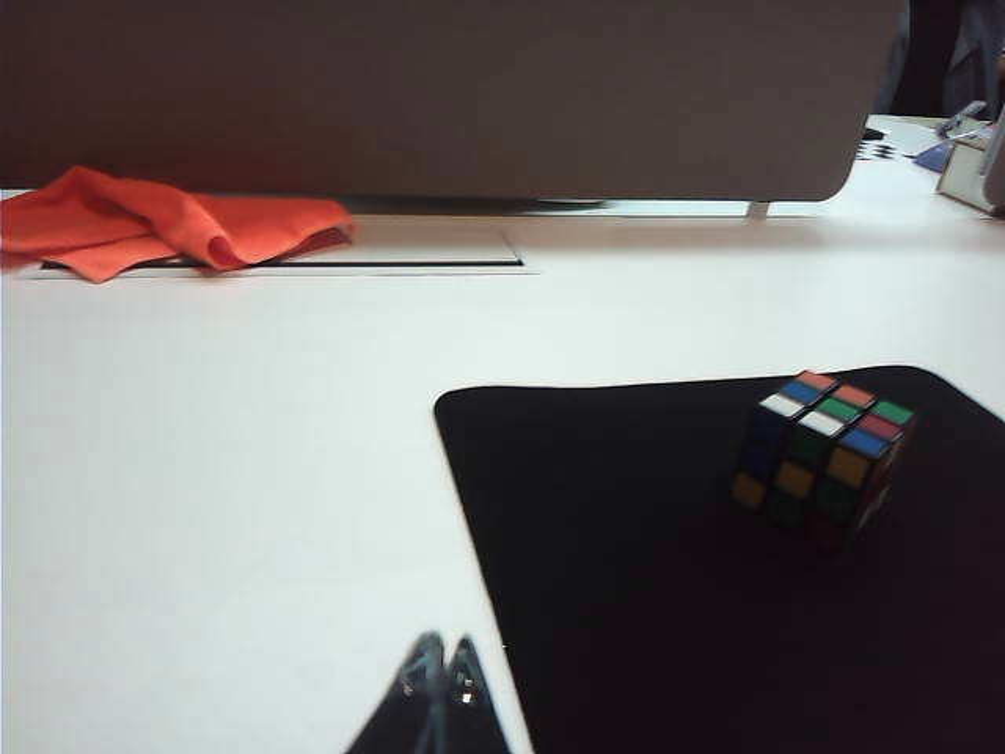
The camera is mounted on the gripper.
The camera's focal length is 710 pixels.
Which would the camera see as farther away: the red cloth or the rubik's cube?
The red cloth.
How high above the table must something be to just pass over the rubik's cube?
Approx. 6.2 centimeters.
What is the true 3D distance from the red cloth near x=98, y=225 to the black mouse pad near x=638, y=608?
Approx. 53.0 centimeters.
